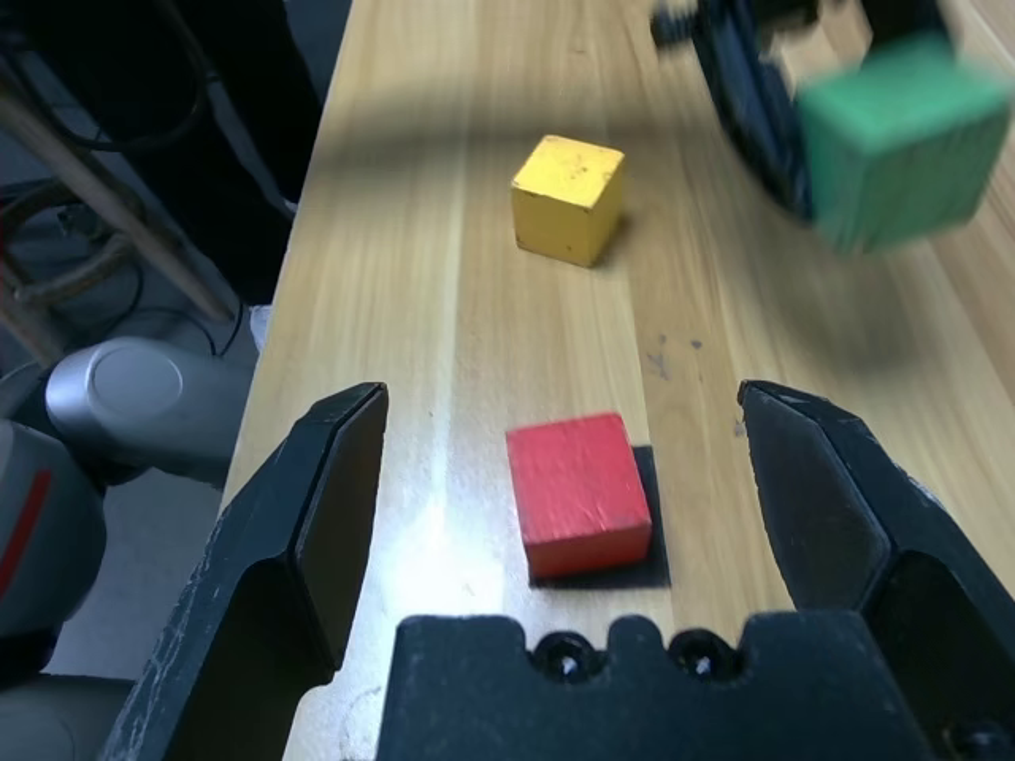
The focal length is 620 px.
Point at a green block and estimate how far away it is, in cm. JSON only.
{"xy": [904, 130], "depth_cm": 16.6}
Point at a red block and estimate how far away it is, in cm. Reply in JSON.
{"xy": [579, 495], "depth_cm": 18.8}
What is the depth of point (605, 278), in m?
0.285
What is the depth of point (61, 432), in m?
0.411
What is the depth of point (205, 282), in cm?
131.2
